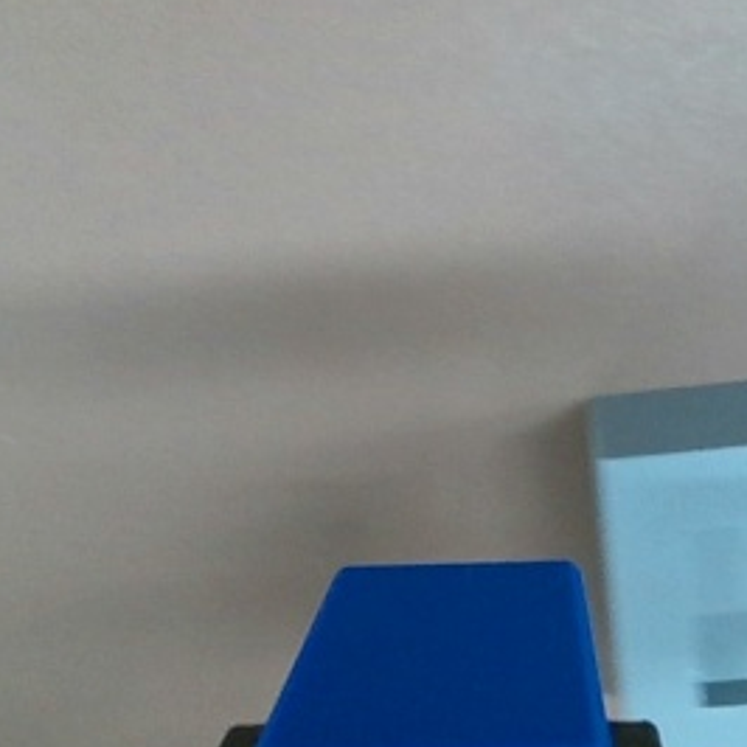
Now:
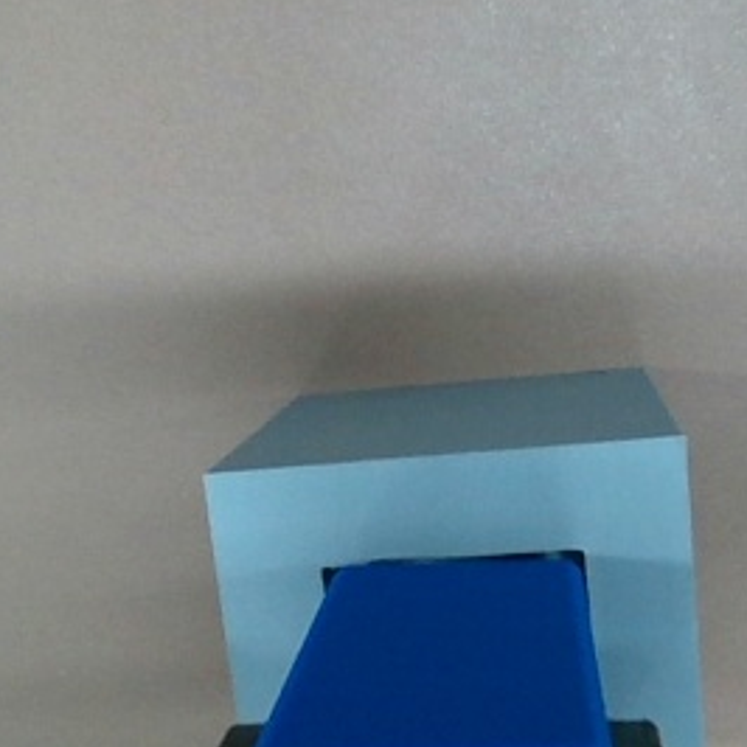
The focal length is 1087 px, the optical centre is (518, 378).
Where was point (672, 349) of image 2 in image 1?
out of view
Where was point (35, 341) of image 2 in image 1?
[379, 358]
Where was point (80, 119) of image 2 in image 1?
[421, 181]
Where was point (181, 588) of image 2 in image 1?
[491, 555]
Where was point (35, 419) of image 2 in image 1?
[377, 422]
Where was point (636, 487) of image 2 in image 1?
out of view
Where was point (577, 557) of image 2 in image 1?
out of view
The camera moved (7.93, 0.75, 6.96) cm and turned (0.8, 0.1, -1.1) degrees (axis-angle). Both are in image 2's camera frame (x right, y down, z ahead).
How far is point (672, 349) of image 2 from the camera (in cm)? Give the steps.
In image 1: out of view, so can't triangulate
Estimated depth ~ 27.6 cm
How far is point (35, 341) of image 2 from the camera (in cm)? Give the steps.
In image 1: (379, 358)
Lens distortion: small
Without the rotation = (379, 358) rotated by (-0.8, -0.1, 1.1) degrees = (377, 370)
Parallax in x = 377 - 35 = 342 px
Pixels from centre = 377 - 518 = -141 px
Depth = (focal length * move right - pixels from centre * move ahead) / parallax = (1087 * 7.93 - (-141) * 6.96) / 342 = (8619.91 - (-981.36)) / 342 = 9601.27 / 342 = 28.1 cm
